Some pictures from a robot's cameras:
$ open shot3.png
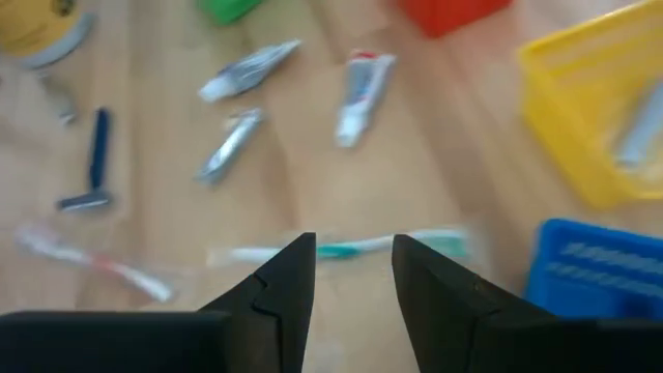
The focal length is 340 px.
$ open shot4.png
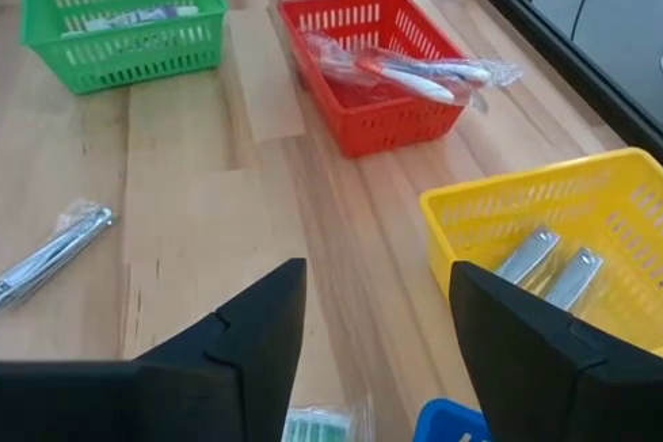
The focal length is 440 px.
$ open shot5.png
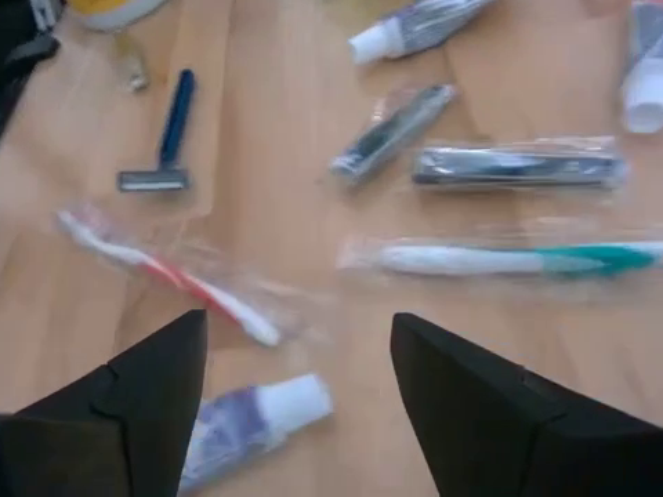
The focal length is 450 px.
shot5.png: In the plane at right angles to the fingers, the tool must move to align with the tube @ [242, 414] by 0.7 in to the left and 2.1 in down.
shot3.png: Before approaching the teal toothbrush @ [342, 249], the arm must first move 0.1 in to the left and 2.4 in down.
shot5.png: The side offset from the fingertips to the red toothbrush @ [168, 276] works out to 2.3 in to the left.
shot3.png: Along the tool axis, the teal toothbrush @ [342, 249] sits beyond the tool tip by 4.0 in.
